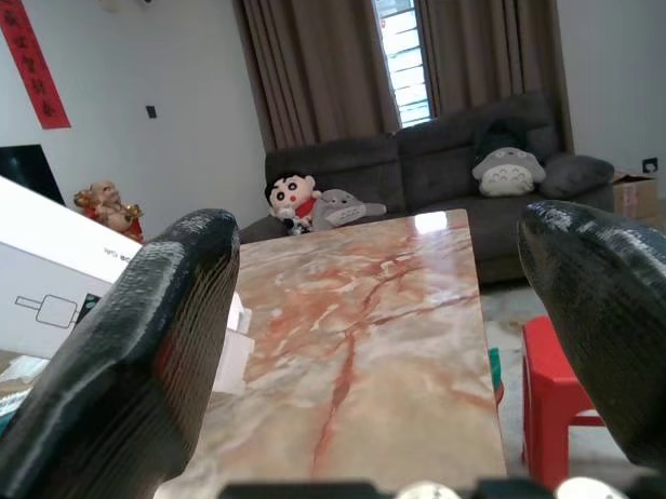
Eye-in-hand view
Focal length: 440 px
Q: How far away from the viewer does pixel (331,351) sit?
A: 51 centimetres
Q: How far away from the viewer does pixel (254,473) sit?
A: 35 centimetres
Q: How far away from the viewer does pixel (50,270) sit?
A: 27 centimetres
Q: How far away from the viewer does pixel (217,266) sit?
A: 8 centimetres
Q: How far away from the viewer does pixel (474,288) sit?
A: 58 centimetres
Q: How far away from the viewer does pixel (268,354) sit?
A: 53 centimetres
